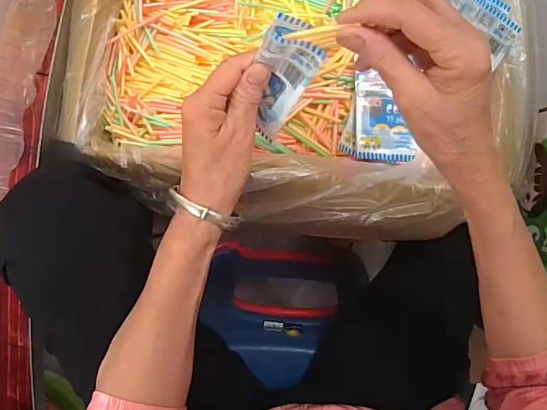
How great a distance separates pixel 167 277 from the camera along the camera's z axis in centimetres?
31.8

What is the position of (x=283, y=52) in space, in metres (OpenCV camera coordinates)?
(0.008, -0.104, 0.294)

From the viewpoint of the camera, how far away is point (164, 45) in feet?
1.42

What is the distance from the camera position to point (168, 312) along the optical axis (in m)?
0.32

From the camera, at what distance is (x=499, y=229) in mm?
277

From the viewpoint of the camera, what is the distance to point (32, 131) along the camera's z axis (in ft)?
1.30

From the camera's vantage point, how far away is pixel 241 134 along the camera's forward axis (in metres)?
0.32

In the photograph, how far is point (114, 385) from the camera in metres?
0.31

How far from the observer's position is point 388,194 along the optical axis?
38.8 centimetres

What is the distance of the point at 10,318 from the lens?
41.5 centimetres
